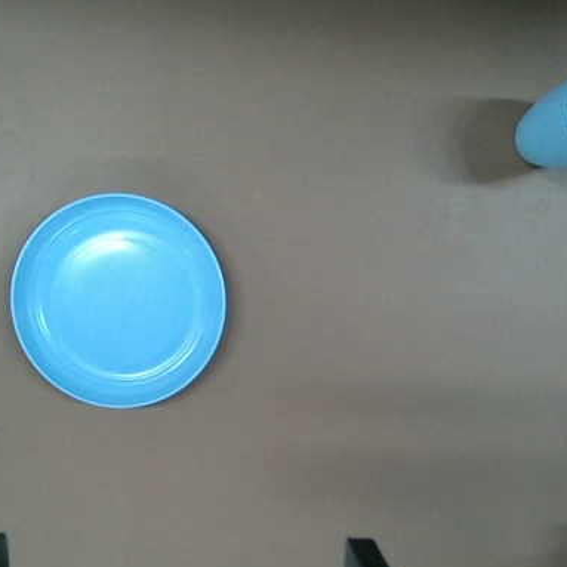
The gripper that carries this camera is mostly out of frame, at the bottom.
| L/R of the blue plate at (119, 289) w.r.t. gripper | left |
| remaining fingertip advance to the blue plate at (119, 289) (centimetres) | 39 |
